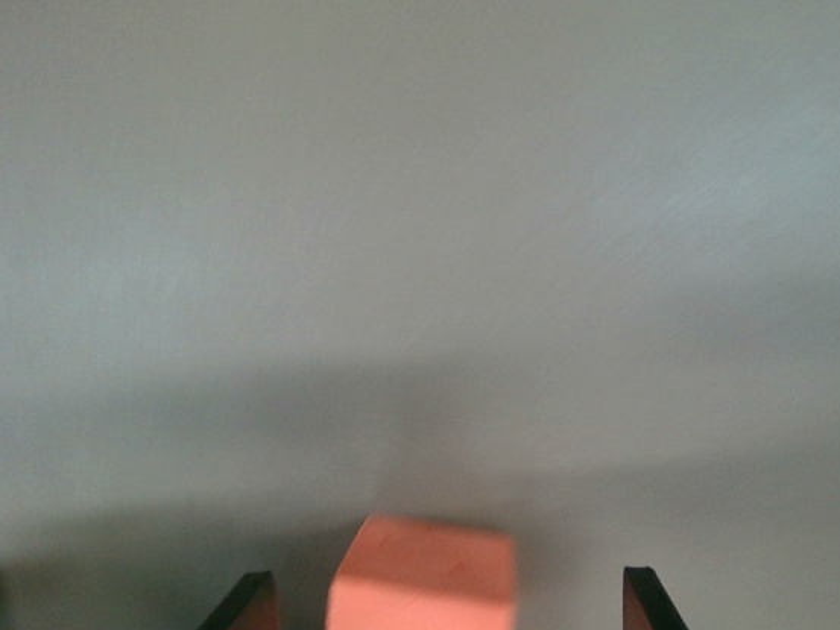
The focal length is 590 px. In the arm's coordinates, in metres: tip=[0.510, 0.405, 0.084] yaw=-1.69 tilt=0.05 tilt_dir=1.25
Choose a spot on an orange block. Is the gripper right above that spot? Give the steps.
Orange block: at (423, 591)
Going straight down, the gripper lands at: (471, 485)
Error right in the picture ≈ -0.013 m
Error up in the picture ≈ -0.019 m
Picture right, in the arm's axes = (cos(yaw), sin(yaw)) = (cos(-1.69), sin(-1.69)) = (-0.119, -0.993)
Picture up, in the arm's axes = (-sin(yaw), cos(yaw)) = (0.993, -0.119)
Move = error right × picture right + error up × picture up = -0.013 × (-0.119, -0.993) + (-0.019) × (0.993, -0.119) = (-0.017, 0.015) m
Target = tip + move = (0.510, 0.405) + (-0.017, 0.015) = (0.493, 0.420) m
Distance to move = √((-0.017)² + 0.015²) = 0.023 m
Lined up (within 0.02 m)? 0.023 ≥ 0.02, so no
